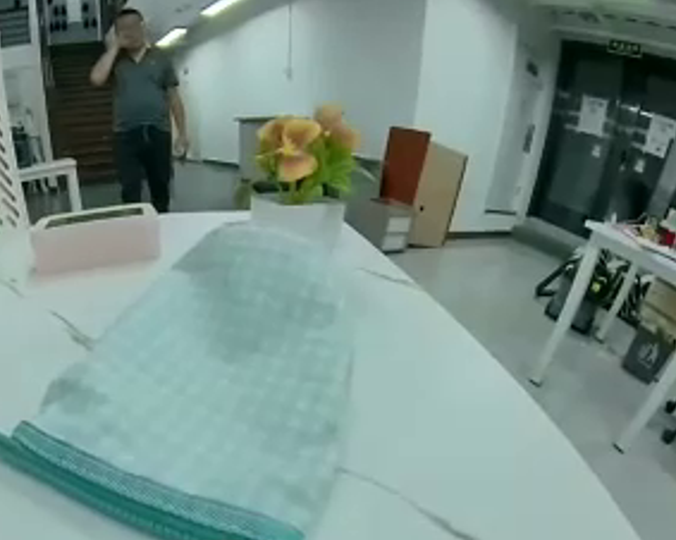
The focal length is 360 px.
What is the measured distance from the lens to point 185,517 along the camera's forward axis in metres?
0.096

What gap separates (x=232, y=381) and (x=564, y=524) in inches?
6.51

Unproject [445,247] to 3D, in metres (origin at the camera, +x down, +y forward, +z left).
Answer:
(-0.232, 3.589, -1.010)

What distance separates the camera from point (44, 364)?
170 mm

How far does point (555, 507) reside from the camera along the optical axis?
0.137 m

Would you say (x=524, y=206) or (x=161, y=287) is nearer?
(x=161, y=287)

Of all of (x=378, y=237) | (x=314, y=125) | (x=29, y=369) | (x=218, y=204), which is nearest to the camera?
(x=29, y=369)

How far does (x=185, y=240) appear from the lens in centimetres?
42.7

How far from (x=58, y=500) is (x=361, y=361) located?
18.1 cm

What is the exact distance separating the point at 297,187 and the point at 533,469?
0.259 metres

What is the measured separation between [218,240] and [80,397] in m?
0.118

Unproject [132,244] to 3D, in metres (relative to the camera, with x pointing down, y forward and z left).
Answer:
(-0.036, 0.340, 0.205)

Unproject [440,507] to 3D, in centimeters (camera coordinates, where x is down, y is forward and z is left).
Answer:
(9.3, 12.8, -4.7)

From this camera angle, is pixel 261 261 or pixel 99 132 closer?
pixel 261 261

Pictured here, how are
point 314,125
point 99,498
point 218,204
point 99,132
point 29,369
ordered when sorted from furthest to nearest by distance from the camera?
point 99,132 → point 218,204 → point 314,125 → point 29,369 → point 99,498

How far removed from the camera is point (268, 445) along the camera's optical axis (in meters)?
0.129

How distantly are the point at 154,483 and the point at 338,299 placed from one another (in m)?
0.132

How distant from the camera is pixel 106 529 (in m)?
0.086

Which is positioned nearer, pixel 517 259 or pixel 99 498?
pixel 99 498

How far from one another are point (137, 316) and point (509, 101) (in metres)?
4.490

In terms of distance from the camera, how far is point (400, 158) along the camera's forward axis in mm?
3196

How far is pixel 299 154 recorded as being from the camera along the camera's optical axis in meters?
0.305

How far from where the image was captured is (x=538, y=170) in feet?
14.699
